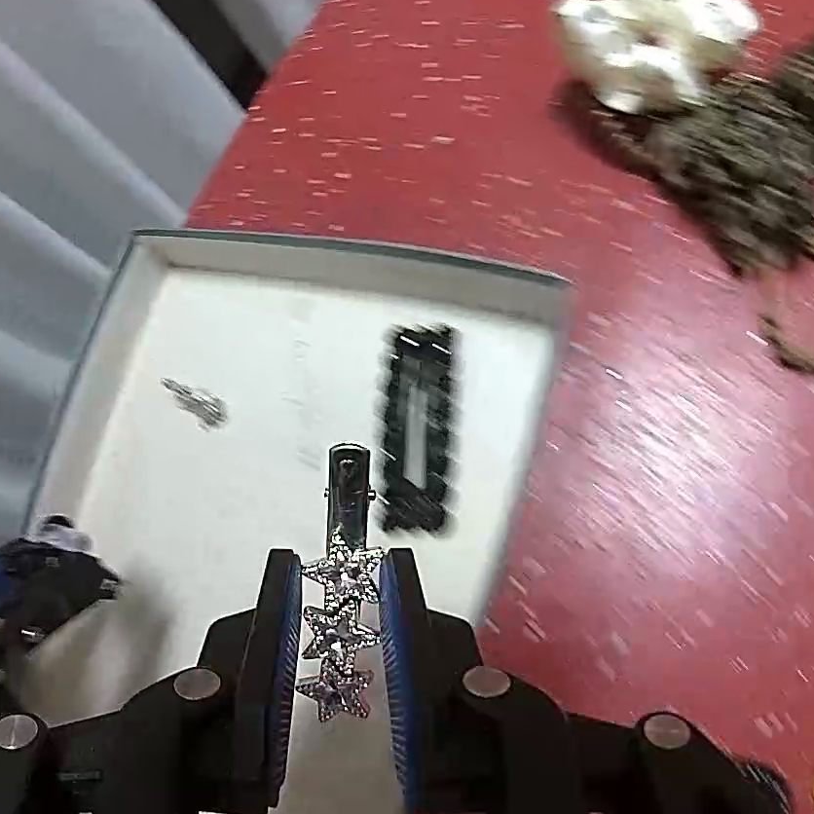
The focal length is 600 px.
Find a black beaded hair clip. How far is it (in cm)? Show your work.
Location: (419, 398)
Edges: (413, 530), (421, 328)
Size in the image = √((421 - 413)² + (530 - 328)²) = 202 px
Real size ≈ 7.6 cm
Distance from the camera = focal length · real size / size in the image = 600 · 7.6 / 202 = 22.6 cm
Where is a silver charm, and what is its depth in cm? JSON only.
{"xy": [207, 407], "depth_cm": 26.1}
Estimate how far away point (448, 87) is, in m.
0.271
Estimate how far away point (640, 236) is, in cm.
21.4
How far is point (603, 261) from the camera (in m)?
0.218
